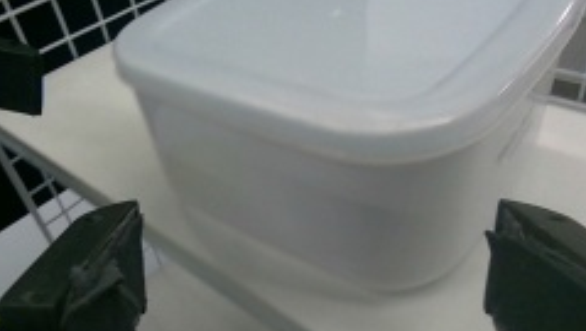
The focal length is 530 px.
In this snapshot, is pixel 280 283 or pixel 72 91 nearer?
pixel 280 283

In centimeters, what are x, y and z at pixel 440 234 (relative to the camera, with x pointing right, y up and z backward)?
(3.9, -1.9, -14.4)

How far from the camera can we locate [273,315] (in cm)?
16.2

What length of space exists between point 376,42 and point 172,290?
1.011ft

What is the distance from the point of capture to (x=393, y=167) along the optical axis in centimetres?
12.3

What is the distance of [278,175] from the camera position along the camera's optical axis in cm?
14.9

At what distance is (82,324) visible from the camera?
0.070 metres

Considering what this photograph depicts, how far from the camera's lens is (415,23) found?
6.50 inches

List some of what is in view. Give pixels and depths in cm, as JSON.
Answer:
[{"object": "white lidded plastic container", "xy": [351, 96], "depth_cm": 12.8}]

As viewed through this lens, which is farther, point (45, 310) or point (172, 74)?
point (172, 74)

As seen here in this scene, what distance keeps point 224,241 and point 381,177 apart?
0.247 feet

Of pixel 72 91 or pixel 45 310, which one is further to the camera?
pixel 72 91

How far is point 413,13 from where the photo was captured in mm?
171

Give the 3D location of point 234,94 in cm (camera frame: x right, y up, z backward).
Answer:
(-1.5, 1.8, -13.9)

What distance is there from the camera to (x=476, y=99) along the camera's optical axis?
0.123 meters

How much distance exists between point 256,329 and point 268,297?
22.4 cm

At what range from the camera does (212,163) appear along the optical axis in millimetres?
168

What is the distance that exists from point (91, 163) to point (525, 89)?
17.7 cm
